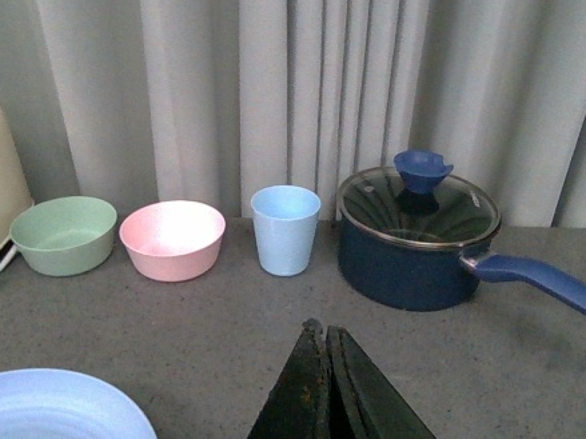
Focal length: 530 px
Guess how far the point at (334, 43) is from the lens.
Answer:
About 0.565 m.
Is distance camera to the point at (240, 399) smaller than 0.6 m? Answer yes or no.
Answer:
Yes.
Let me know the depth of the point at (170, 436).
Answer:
About 0.412 m.
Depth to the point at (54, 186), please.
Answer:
About 0.716 m.
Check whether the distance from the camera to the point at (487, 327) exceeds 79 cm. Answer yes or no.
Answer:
No.
